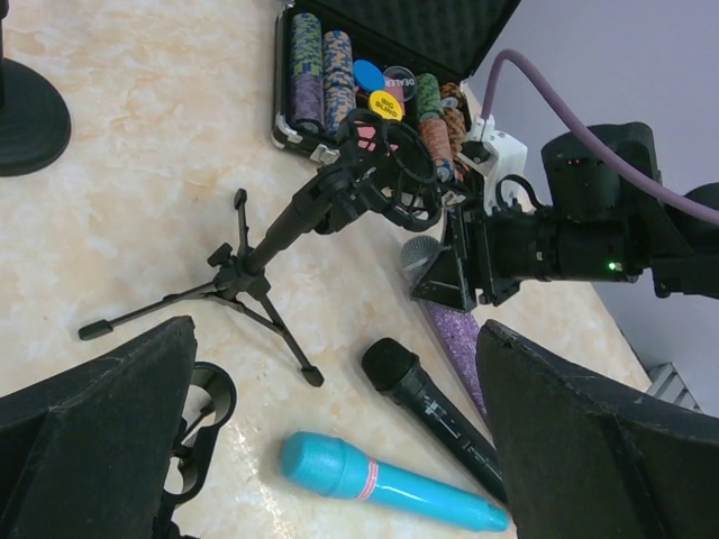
**Question:** What's the camera depth reading for point (x=328, y=148), in centimeters?
**Answer:** 51.9 centimeters

**Question:** Which is the more faraway one, point (x=312, y=104) or point (x=320, y=386)?
**Answer:** point (x=312, y=104)

**Question:** What is the depth value of point (x=172, y=289), in centimeters?
**Answer:** 39.6 centimeters

**Question:** How far is point (x=36, y=455) from where the picture was taken, in centimeters?
**Answer:** 7.0 centimeters

**Question:** What depth would a depth sensor at the camera report for point (x=433, y=432), in centimeters?
**Answer:** 46.0 centimeters

**Question:** Depth to point (x=392, y=428), please. Give it in centimeters.
**Answer:** 46.0 centimeters

**Question:** Find the real distance, not the image one, between point (x=392, y=428) and point (x=312, y=104). Give it in centimeters.
**Answer:** 34.2 centimeters

